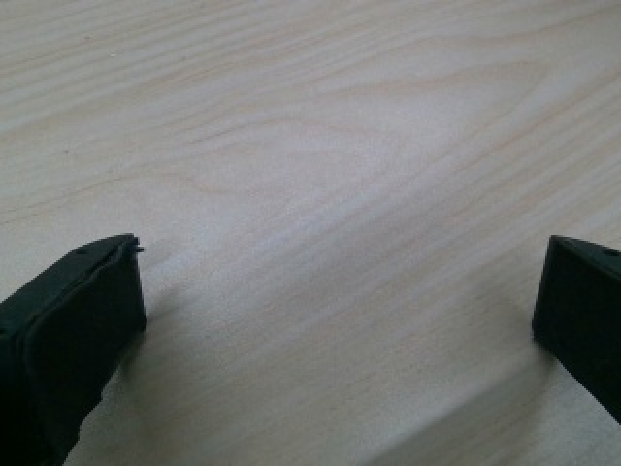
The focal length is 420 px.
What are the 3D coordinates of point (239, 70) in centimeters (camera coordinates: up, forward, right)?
(5.2, 13.4, -2.3)

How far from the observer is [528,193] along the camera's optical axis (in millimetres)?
114

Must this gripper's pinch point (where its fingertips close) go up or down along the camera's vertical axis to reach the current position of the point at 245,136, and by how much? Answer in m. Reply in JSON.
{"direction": "up", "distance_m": 0.035}

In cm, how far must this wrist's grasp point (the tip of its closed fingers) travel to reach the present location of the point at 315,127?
4.0

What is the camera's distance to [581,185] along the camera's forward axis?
0.116 metres

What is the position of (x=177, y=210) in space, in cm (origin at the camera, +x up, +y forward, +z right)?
(0.6, 11.0, -3.5)

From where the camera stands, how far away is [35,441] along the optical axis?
60 mm

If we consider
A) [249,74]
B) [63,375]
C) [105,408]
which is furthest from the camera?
[249,74]

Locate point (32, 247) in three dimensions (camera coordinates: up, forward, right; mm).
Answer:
(-4, 105, -71)

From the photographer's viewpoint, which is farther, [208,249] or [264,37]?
[264,37]

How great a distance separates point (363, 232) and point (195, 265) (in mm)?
43

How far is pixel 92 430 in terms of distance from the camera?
0.284ft

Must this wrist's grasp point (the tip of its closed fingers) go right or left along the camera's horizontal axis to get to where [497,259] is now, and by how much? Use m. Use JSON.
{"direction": "right", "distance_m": 0.039}

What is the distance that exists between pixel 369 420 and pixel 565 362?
1.62 inches

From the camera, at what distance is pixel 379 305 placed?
0.100 meters

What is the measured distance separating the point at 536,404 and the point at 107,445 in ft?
0.297

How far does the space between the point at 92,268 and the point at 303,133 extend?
71 millimetres

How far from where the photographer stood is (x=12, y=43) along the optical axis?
0.455 ft

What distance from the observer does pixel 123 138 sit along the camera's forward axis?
4.76 inches

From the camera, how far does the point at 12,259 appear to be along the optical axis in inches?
4.07

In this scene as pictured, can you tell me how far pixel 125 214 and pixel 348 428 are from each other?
0.249 ft

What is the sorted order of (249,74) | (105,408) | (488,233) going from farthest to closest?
1. (249,74)
2. (488,233)
3. (105,408)

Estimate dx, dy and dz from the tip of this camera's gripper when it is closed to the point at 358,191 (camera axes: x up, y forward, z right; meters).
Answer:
(0.019, 0.000, 0.005)

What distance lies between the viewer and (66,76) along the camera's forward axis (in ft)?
0.432

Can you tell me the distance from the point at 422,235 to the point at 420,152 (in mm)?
26

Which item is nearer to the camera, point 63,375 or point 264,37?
point 63,375

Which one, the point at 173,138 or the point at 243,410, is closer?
the point at 243,410
